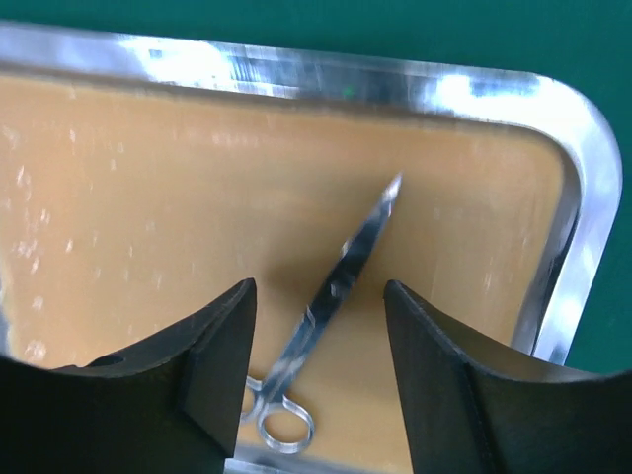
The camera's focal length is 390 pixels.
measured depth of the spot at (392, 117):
13 cm
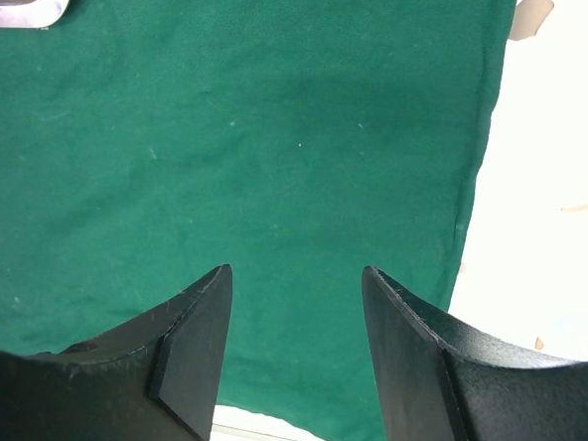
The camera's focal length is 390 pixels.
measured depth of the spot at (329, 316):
27 cm
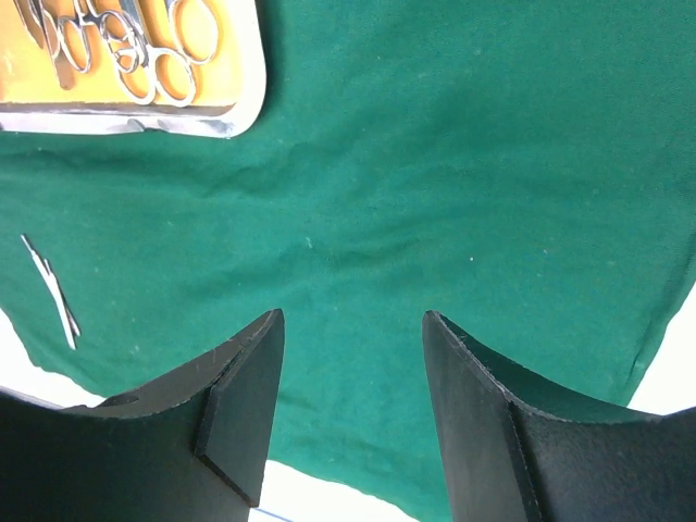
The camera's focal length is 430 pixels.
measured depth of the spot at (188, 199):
26 cm
